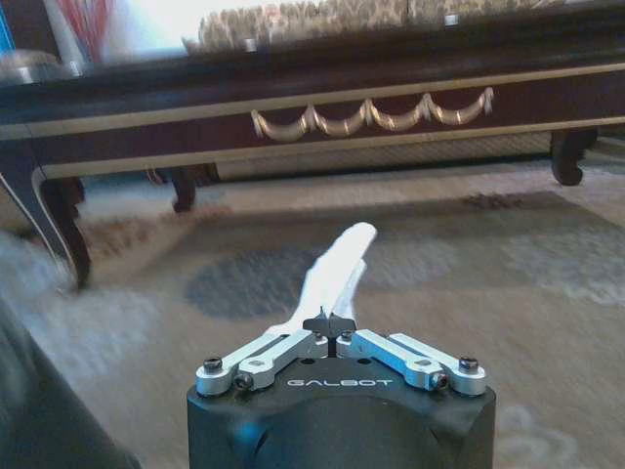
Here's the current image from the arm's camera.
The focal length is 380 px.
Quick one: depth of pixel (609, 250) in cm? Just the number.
89.2
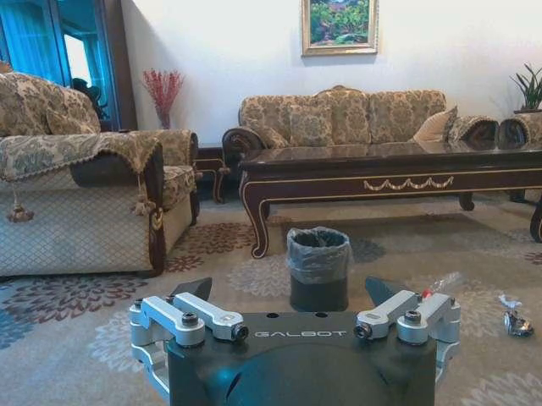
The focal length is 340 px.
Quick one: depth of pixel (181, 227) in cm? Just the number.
204.8
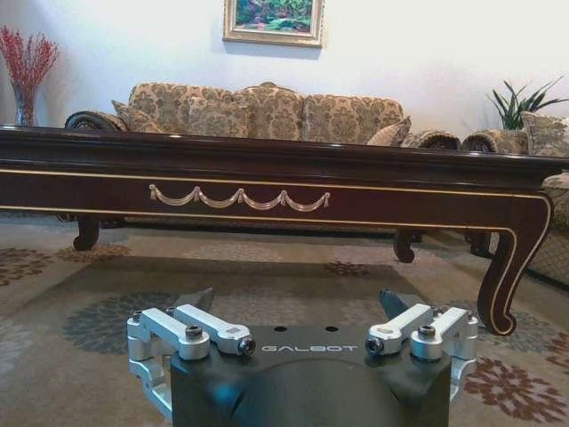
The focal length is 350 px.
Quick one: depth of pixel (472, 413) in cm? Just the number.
67.5
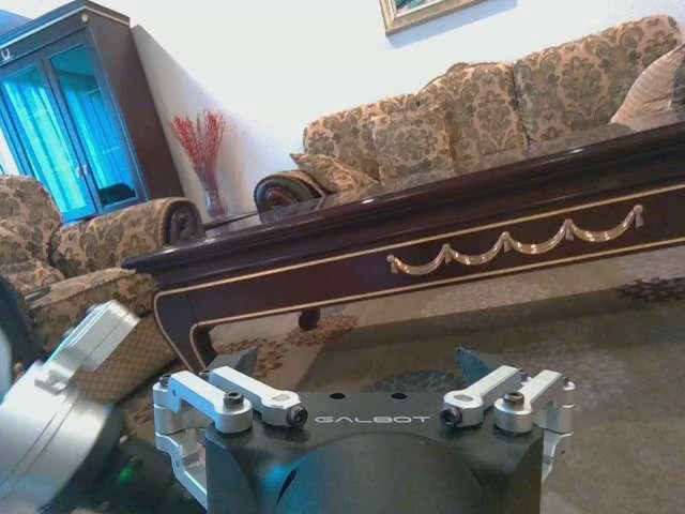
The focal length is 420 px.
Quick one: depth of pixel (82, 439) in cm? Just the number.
25.2
